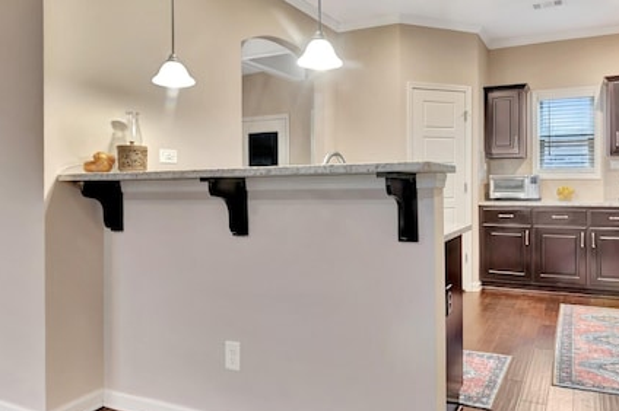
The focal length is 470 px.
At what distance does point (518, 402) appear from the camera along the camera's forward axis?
2.42 meters

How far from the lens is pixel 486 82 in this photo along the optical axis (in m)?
5.44

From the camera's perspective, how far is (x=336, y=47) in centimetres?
511

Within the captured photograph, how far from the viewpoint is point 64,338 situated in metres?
2.54

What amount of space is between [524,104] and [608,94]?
2.81ft

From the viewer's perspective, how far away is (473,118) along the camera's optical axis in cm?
506

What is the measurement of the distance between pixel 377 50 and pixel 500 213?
2214 millimetres

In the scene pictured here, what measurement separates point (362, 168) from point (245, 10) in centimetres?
264

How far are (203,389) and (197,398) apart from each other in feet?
0.19

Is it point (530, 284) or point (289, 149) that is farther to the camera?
point (289, 149)

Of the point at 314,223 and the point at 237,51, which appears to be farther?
the point at 237,51

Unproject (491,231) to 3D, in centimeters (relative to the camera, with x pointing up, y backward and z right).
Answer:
(-28, -503, 202)

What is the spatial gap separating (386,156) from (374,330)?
3.24 meters

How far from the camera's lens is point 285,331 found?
2.10 metres

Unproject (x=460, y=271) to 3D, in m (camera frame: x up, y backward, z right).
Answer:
(-0.35, -2.43, 0.80)

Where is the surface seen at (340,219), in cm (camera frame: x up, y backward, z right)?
(-6, -193, 13)

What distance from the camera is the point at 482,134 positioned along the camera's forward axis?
525 centimetres

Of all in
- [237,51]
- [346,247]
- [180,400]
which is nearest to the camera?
[346,247]

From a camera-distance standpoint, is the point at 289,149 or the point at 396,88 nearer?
the point at 396,88

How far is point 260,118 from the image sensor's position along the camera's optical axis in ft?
23.0

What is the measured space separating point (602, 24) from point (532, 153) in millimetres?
1575

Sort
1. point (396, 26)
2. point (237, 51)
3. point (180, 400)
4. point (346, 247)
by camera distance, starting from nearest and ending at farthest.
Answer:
point (346, 247)
point (180, 400)
point (237, 51)
point (396, 26)

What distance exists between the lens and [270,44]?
17.9 feet
